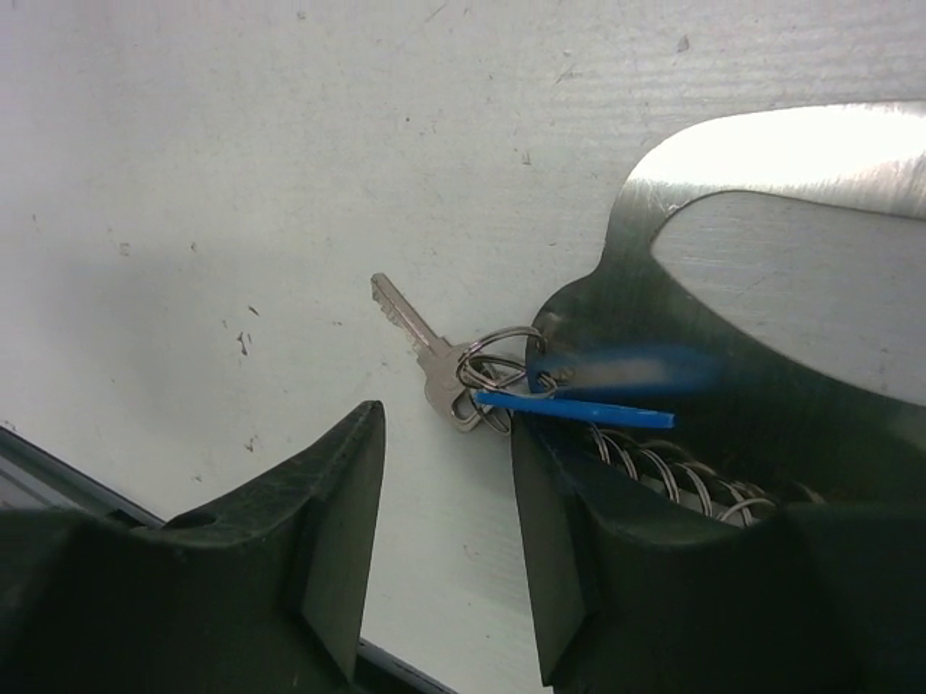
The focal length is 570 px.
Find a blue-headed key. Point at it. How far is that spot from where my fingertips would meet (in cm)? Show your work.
Where the fingertips would meet: pixel (448, 417), depth ≈ 14.9 cm
Blue-headed key: pixel (579, 409), depth ≈ 12.7 cm
Forward = object depth − fingertip depth = 12.7 − 14.9 = -2.2 cm
Right of the fingertips ≈ 3.0 cm
Down from the fingertips ≈ -0.4 cm
Straight-line distance = √(forward² + right² + down²) = √((-2.2)² + 3.0² + (-0.4)²) = 3.7 cm
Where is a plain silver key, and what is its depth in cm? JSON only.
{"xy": [446, 379], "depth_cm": 16.4}
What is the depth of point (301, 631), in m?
0.068
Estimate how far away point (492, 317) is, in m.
0.151
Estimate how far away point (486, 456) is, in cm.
16.3
